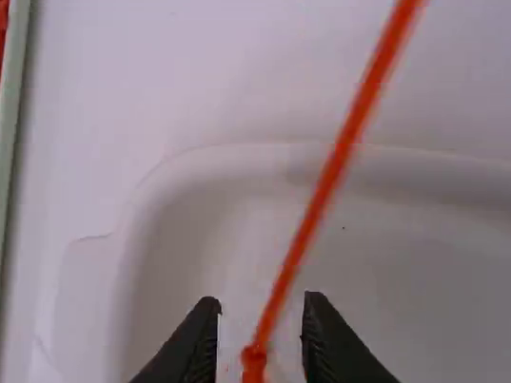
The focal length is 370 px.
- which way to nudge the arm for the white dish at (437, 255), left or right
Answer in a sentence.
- With the gripper as reference, the white dish at (437, 255) sits to the right.
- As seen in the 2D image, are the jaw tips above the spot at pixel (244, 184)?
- No.
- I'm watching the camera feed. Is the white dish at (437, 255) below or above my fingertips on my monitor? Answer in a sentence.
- In the image, the white dish at (437, 255) is above the fingertips.
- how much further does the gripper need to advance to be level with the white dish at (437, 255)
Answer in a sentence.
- The gripper's remaining advance to be level with the white dish at (437, 255) is 0.034 meters.
